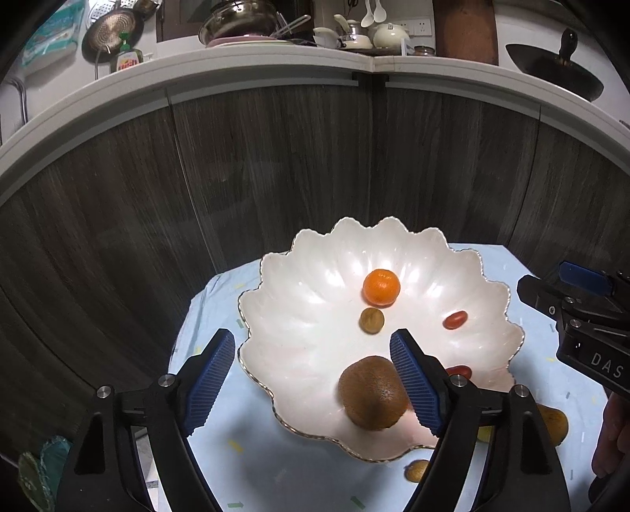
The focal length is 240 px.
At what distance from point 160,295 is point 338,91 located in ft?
1.712

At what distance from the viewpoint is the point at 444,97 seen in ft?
1.092

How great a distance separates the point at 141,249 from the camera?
1.011 feet

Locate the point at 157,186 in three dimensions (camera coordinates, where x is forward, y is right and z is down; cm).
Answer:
(28.4, -22.4, -11.9)

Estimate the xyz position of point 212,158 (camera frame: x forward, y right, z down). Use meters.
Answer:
(0.322, -0.154, -0.168)

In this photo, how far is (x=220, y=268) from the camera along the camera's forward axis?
43.0 centimetres

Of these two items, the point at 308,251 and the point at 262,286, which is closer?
the point at 262,286

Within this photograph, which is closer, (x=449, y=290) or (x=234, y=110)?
(x=449, y=290)

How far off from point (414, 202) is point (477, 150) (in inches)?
8.25

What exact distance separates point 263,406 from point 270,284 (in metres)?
0.126

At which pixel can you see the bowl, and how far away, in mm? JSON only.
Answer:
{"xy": [275, 299], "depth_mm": 254}

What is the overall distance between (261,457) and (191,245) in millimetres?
330

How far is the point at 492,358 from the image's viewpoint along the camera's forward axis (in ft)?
0.577

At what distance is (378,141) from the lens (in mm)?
515

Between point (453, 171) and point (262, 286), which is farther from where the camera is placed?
point (453, 171)

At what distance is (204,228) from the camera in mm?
372

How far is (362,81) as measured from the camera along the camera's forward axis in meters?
0.418

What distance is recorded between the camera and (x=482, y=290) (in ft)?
0.761
